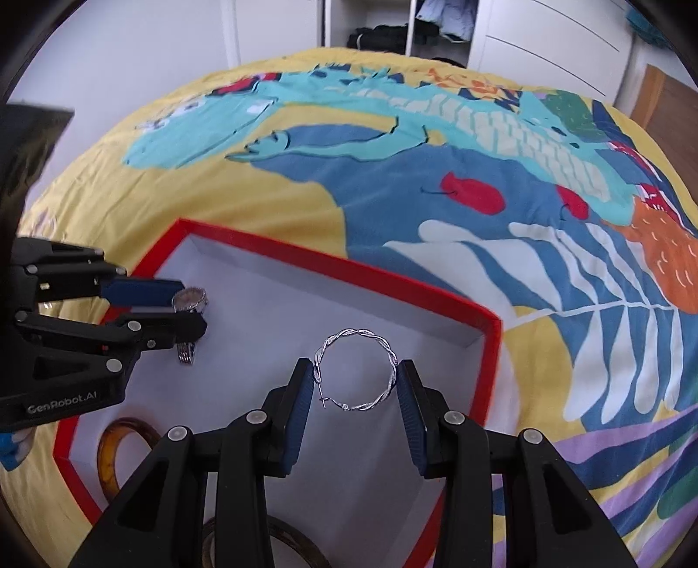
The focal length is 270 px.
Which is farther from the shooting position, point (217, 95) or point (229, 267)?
point (217, 95)

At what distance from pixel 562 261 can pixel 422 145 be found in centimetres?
18.5

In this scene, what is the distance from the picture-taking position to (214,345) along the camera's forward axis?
13.8 cm

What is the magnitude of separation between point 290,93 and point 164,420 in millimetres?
498

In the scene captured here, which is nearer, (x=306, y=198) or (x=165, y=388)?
(x=165, y=388)

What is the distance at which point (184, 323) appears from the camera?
0.404ft

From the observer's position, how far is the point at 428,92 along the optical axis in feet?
1.252

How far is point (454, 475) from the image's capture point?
5.4cm

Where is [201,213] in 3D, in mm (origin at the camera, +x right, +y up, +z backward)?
(-130, 72, -193)

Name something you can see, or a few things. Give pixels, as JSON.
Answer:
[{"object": "twisted hoop", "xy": [355, 370]}]

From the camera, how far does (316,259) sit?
12.8cm

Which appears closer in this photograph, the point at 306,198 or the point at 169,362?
the point at 169,362

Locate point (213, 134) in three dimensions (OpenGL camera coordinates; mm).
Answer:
(-199, 230, -288)

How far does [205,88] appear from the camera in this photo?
1.650ft

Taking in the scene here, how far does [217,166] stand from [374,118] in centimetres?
19.8

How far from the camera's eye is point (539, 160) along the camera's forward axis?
26.2 cm

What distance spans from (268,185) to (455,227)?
15.6cm

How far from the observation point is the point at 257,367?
13.3cm
